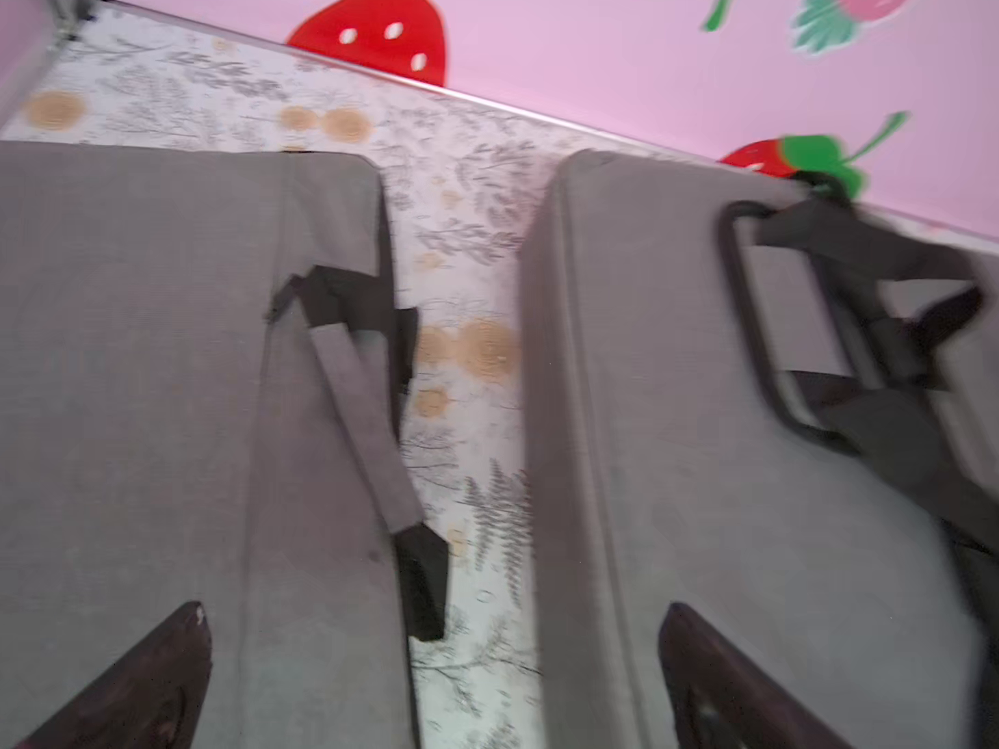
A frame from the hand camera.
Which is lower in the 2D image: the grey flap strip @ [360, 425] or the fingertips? the fingertips
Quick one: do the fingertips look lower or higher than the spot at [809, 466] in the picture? lower
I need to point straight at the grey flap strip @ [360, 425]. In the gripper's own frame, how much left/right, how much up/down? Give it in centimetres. left: 4.4 centimetres; down: 4.8 centimetres
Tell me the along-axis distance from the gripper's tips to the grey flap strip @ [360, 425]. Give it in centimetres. around 12.7 centimetres
